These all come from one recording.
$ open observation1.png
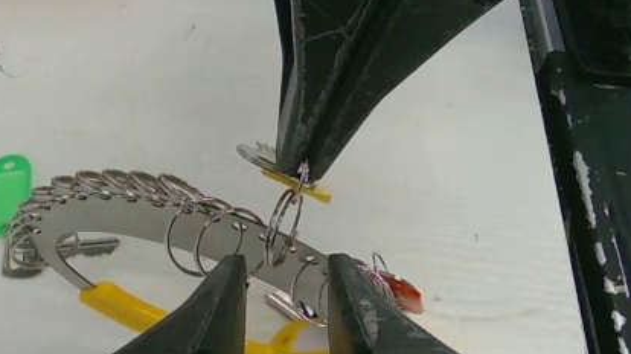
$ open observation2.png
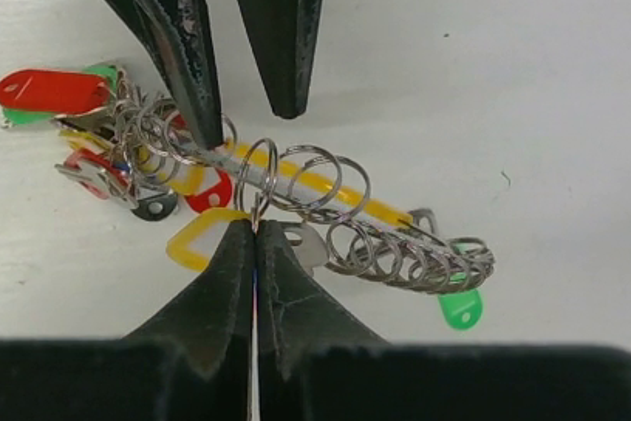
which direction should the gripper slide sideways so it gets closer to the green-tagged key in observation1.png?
Left.

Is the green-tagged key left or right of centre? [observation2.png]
Left.

